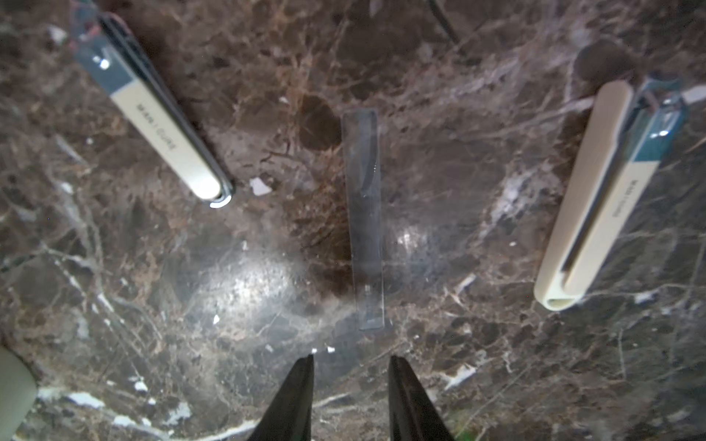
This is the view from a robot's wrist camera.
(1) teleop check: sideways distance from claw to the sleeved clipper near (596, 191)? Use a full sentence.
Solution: I need to move sideways to line up with the sleeved clipper near (596, 191), and the move is 89 mm right.
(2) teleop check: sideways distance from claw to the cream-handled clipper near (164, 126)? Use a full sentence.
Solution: I need to move sideways to line up with the cream-handled clipper near (164, 126), and the move is 57 mm left.
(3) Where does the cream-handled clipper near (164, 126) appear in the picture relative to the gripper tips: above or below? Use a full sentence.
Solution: The cream-handled clipper near (164, 126) appears above the gripper tips in the picture.
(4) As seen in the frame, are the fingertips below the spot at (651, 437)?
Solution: No.
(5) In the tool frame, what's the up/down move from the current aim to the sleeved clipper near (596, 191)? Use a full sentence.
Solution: In the tool frame, the up-or-down offset from the tool line to the sleeved clipper near (596, 191) is 58 mm up.
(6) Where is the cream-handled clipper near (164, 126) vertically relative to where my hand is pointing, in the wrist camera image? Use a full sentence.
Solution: Viewed through the wrist-mounted camera, the cream-handled clipper near (164, 126) is displaced vertically from the gripper's boresight by 80 mm up.
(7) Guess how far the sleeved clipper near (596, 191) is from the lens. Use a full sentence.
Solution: The camera sees the sleeved clipper near (596, 191) at a depth of 90 mm.
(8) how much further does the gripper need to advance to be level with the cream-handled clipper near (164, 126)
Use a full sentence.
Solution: The approach-axis offset between the TCP and the cream-handled clipper near (164, 126) is 17 mm.
